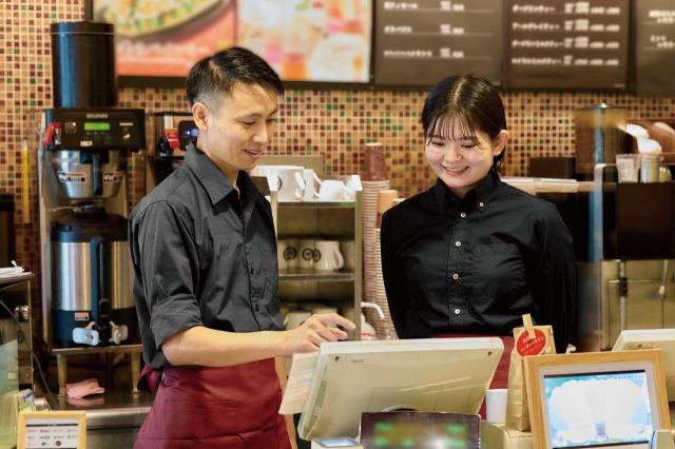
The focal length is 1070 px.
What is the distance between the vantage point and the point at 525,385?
7.23 ft

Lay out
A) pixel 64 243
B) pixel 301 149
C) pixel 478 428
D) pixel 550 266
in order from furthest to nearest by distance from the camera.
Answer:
1. pixel 301 149
2. pixel 64 243
3. pixel 550 266
4. pixel 478 428

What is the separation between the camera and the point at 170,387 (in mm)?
2342

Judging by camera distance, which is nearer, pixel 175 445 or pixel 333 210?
pixel 175 445

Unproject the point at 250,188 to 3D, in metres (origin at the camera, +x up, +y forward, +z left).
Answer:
(0.09, 2.50, 0.20)

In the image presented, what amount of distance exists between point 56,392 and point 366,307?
4.20 ft

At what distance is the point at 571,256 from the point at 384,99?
2176 mm

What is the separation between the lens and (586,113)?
182 inches

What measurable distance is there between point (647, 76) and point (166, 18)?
7.46ft

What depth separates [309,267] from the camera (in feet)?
13.8

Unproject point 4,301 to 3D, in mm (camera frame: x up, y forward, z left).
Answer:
(-231, 3184, 992)

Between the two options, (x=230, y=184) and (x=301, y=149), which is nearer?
(x=230, y=184)

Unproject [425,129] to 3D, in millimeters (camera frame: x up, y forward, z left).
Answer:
(248, 2777, -229)

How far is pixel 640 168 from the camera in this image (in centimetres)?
441

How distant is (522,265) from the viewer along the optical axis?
109 inches

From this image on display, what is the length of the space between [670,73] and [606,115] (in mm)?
752

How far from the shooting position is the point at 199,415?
2.34m

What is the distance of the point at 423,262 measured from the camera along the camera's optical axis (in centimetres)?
280

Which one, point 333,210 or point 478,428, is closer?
point 478,428

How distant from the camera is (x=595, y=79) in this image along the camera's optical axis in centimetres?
507

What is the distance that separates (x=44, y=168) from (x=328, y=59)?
1.42 meters

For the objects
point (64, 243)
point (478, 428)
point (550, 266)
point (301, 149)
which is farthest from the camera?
point (301, 149)

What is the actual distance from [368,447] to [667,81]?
3.59m
